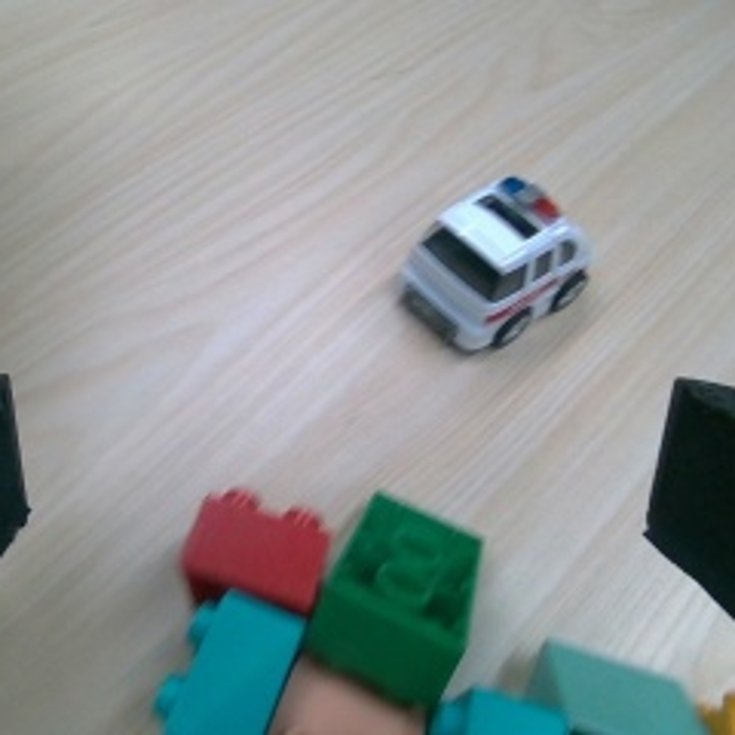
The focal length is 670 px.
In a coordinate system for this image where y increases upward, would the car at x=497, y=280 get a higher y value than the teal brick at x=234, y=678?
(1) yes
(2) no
1
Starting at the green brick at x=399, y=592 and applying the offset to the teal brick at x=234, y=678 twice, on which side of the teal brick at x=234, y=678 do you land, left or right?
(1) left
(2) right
1
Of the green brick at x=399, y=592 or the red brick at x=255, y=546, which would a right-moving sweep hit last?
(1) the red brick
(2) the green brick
2
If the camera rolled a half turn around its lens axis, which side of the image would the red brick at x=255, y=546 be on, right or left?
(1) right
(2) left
1
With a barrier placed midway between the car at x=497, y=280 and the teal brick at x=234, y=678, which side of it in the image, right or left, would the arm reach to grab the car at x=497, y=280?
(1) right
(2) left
1
